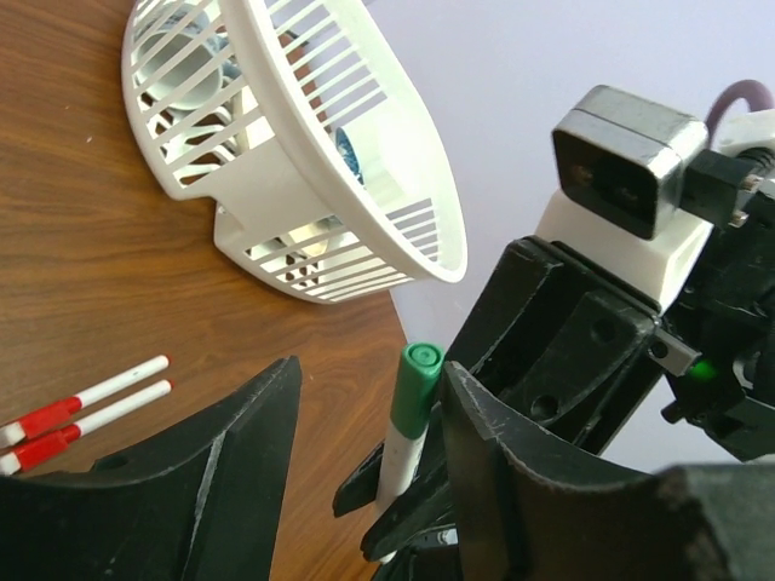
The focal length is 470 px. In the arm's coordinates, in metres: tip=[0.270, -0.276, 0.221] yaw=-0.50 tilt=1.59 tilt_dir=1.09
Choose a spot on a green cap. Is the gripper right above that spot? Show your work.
Green cap: at (420, 362)
Spot straight below the gripper: (1, 502)
Error right in the image ≈ -0.006 m (as if seen from straight overhead; perspective puts the point's pixel right of the landing spot)
Error up in the image ≈ -0.008 m (as if seen from straight overhead; perspective puts the point's pixel above the landing spot)
Image right, in the arm's axes = (cos(yaw), sin(yaw)) = (cos(-0.50), sin(-0.50)) = (0.878, -0.479)
Image up, in the arm's axes = (-sin(yaw), cos(yaw)) = (0.479, 0.878)
Move = error right · image right + error up · image up = -0.006 · (0.878, -0.479) + (-0.008) · (0.479, 0.878) = (-0.009, -0.004) m
Target = tip + move = (0.270, -0.276) + (-0.009, -0.004) = (0.261, -0.280) m
Length of the move = √((-0.009)² + (-0.004)²) = 0.010 m
Lined up (within 0.02 m)? 0.010 < 0.02, so yes
